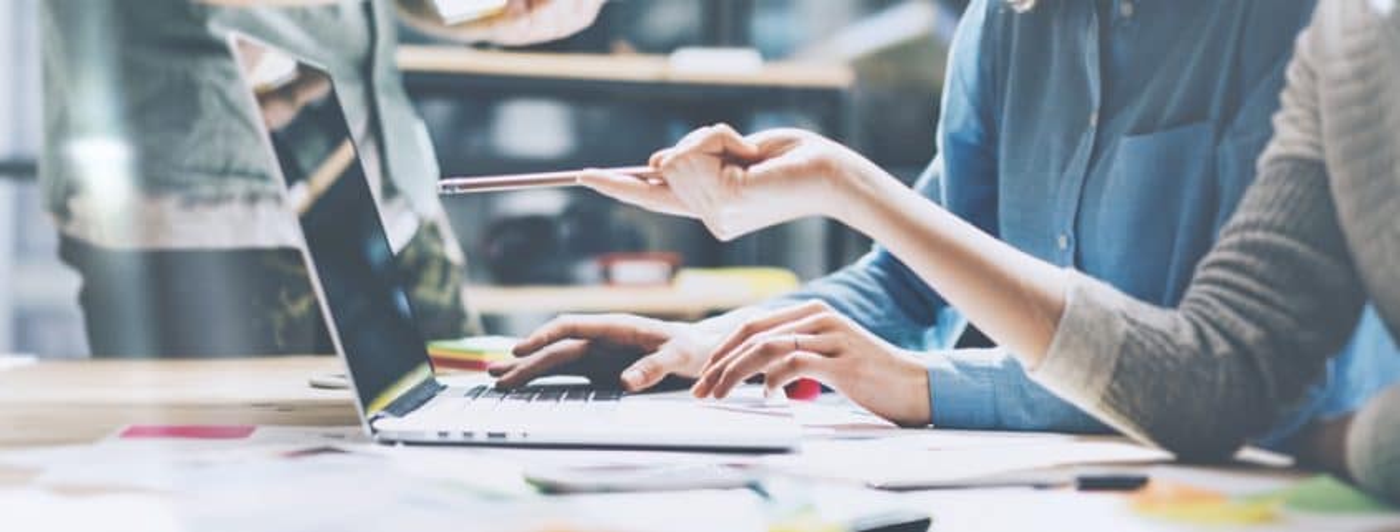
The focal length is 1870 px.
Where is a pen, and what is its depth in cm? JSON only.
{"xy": [531, 181], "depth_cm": 113.3}
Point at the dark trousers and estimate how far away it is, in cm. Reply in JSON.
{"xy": [236, 299], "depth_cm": 198.5}
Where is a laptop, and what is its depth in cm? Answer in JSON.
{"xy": [390, 309], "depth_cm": 115.1}
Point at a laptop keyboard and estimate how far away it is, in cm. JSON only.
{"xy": [542, 395], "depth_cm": 115.5}
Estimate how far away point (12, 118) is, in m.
2.07
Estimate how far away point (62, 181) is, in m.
2.02
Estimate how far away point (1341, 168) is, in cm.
97.5
